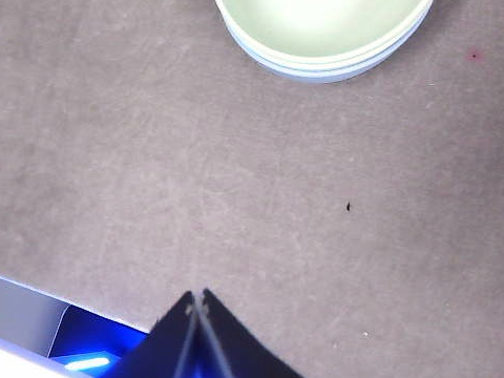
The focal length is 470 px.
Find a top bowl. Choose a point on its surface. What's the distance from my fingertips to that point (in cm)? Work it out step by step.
Where the fingertips would meet: pixel (198, 302), depth ≈ 13.4 cm
Top bowl: pixel (310, 14), depth ≈ 35.2 cm
Ahead = object depth − fingertip depth = 35.2 − 13.4 = 21.8 cm
Right of the fingertips ≈ 8.3 cm
Down from the fingertips ≈ -17.2 cm
Distance = √(ahead² + right² + down²) = √(21.8² + 8.3² + (-17.2)²) = 29.0 cm
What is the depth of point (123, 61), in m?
0.385
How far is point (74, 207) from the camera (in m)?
0.378
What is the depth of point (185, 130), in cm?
36.6
